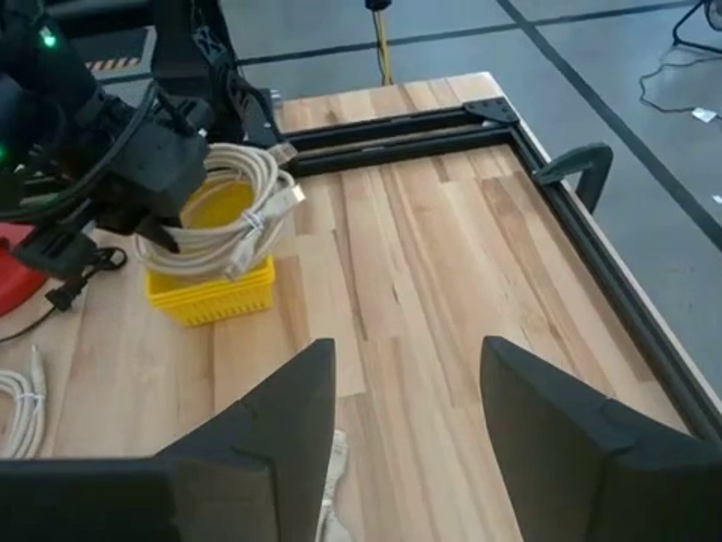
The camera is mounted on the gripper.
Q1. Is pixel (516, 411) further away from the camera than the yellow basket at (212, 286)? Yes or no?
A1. No

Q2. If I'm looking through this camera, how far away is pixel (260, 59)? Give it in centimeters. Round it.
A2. 263 cm

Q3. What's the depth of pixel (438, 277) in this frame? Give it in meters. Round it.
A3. 0.51 m

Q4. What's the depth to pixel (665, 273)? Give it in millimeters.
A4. 1568 mm

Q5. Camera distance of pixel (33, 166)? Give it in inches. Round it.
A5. 11 in

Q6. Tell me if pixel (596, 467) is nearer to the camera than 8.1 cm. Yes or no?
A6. Yes

